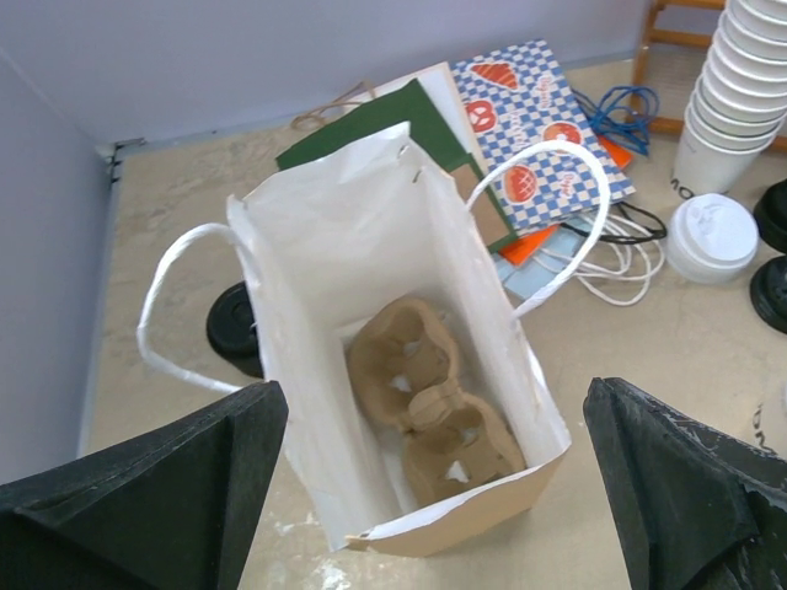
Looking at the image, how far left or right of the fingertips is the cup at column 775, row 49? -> Around 25.3 cm right.
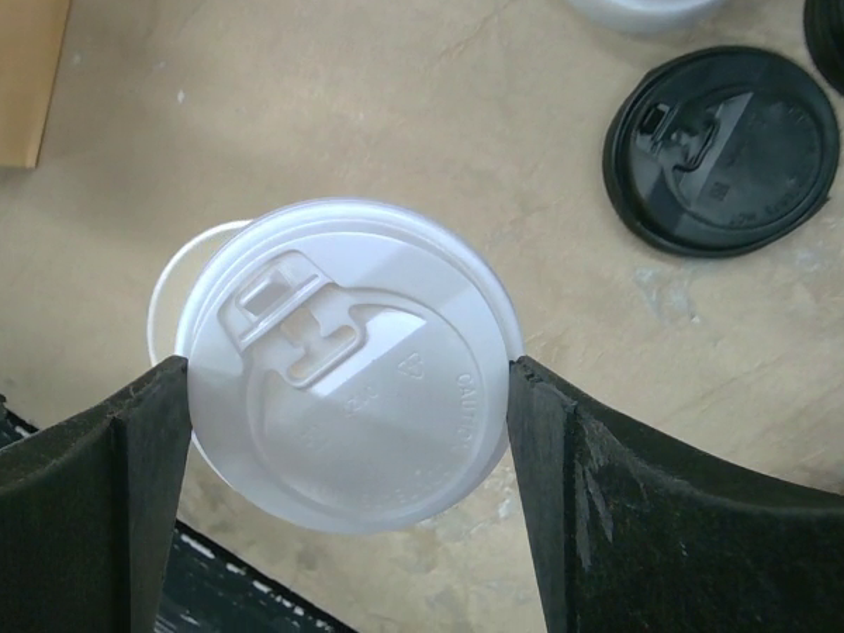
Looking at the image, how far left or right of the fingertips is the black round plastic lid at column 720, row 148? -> Around 15.3 cm right.
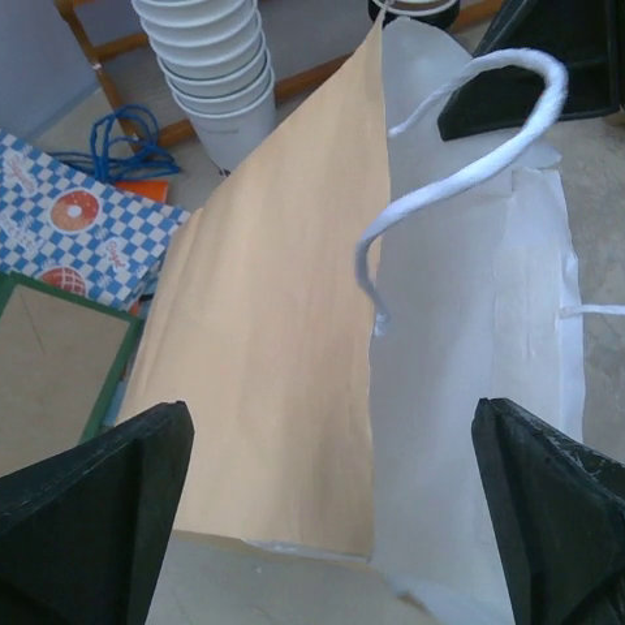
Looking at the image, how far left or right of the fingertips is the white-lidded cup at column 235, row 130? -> Around 10.3 cm left.
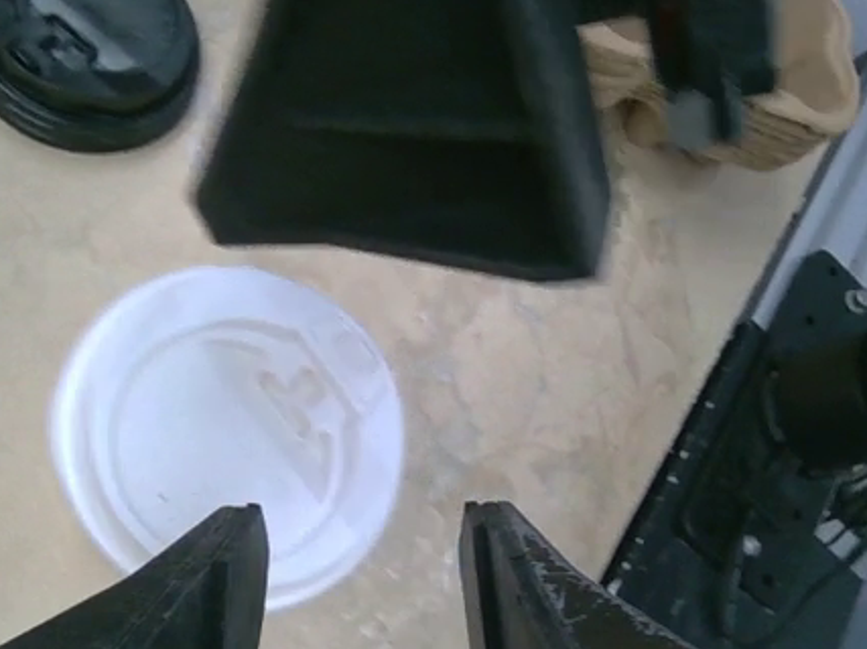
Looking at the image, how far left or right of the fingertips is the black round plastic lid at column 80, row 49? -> Around 11.7 cm left.
